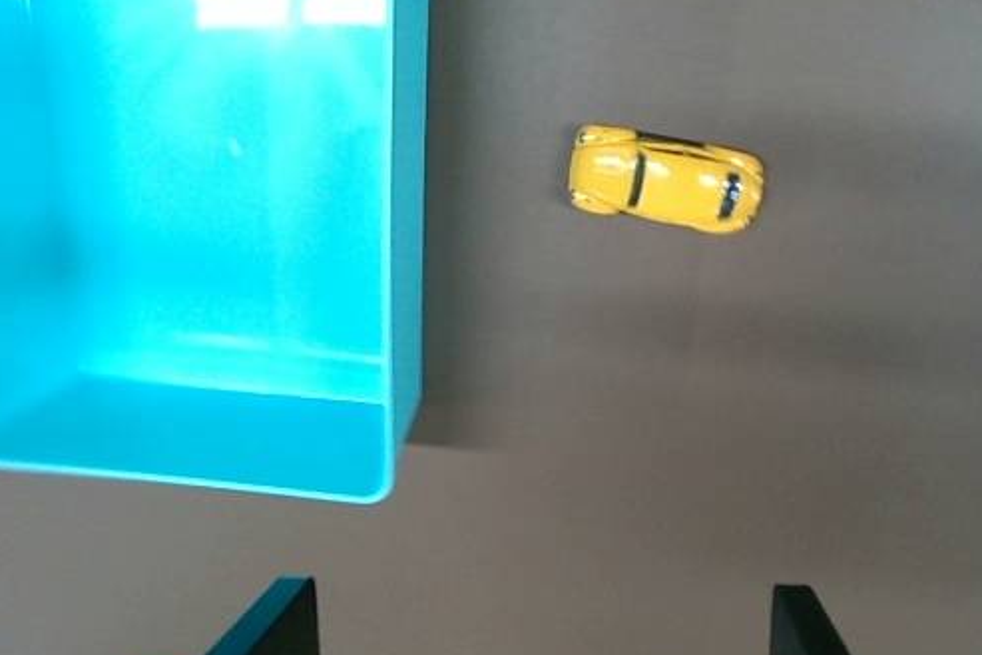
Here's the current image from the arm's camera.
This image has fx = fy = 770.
With the gripper at the image centre, which of its sides is less likely to bump the yellow car seen at x=696, y=186, right or left? Left
From which side should air be blown at the yellow car seen at x=696, y=186 to move it away from the photo's middle, left or right? Left
